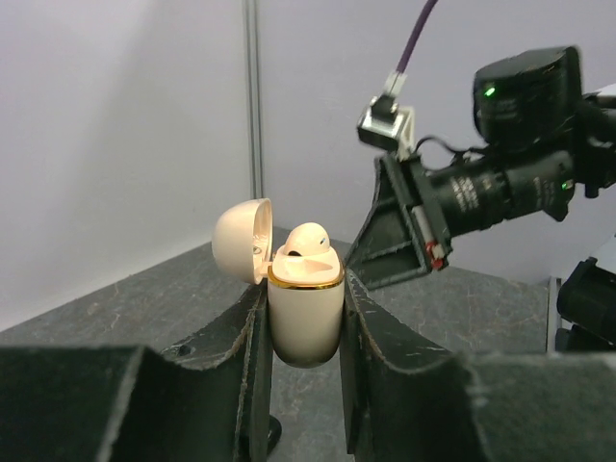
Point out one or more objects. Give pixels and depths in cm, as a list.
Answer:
- cream charging case (306, 313): 10.6 cm

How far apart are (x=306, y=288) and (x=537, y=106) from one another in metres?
0.239

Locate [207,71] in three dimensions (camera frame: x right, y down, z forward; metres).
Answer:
(-0.237, -0.359, 0.837)

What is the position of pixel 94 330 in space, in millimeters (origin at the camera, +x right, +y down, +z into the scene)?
(-331, 148, 565)

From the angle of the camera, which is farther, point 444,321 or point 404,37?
point 404,37

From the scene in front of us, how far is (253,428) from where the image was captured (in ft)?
0.264

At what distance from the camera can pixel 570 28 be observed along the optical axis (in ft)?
2.017

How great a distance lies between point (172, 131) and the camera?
79.3 cm

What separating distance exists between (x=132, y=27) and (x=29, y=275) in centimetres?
46.6

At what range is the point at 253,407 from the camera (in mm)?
80

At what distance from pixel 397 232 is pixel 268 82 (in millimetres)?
768

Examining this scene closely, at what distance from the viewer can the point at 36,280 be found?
622 millimetres

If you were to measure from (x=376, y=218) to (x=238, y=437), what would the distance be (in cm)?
25.1

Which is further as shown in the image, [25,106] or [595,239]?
[595,239]

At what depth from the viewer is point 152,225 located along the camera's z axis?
79.8 cm

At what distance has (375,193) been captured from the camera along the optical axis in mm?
307

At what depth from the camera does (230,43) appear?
87.5cm

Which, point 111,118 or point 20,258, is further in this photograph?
point 111,118
